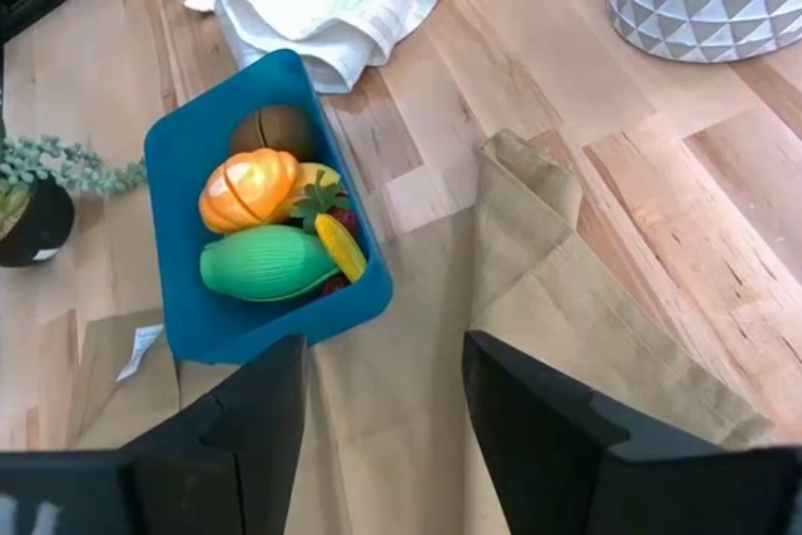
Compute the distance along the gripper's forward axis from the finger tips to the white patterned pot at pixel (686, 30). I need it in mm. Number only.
194
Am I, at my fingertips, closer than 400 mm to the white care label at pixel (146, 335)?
yes
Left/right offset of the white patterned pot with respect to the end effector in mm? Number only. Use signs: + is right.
175
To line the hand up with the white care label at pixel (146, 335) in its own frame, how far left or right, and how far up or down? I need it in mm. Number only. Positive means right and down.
(-159, 117)
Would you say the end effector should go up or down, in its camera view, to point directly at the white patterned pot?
up
